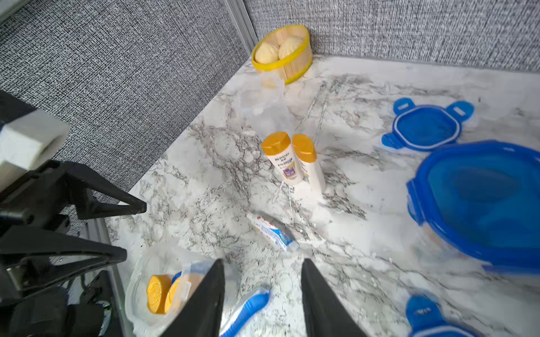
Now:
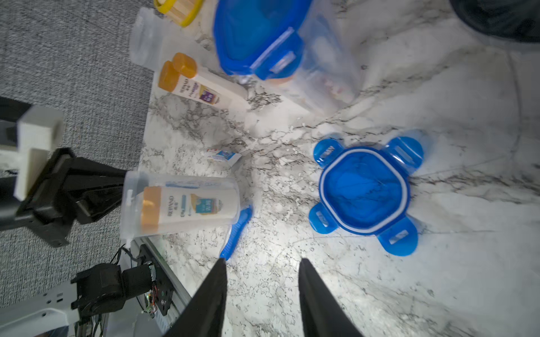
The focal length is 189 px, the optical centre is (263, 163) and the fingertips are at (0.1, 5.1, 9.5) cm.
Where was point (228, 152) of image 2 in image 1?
[286, 235]
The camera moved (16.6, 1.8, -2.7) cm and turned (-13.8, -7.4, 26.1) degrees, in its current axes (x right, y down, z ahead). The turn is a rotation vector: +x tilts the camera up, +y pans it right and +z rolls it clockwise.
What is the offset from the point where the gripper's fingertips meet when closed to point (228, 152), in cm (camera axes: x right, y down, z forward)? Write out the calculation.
In image 1: (286, 235)
Lens distortion: small
With the camera's turn undone = (286, 235) rotated by (13.8, 7.4, -26.1) degrees = (328, 167)
Disparity in x = 328 − 228 = 100 px
Pixels from centre = 328 − 263 = 65 px
Depth = (focal length × move right − pixels from centre × move ahead) / disparity = (189 × 16.6 − 65 × (-2.7)) / 100 = (3137.4 − (-175.5)) / 100 = 3312.9 / 100 = 33.1 cm
Right of the camera = (x − centre x) × depth / focal length = (228 − 263) × 33.1 / 189 = -6.1 cm
Down from the camera = (y − centre y) × depth / focal length = (152 − 163) × 33.1 / 189 = -1.9 cm
Offset = (right, down, depth) − fingertips = (-6.1, -1.9, 33.1) − (0.1, 5.1, 9.5) = (-6.2, -7.0, 23.6) cm
Between the fingers? no
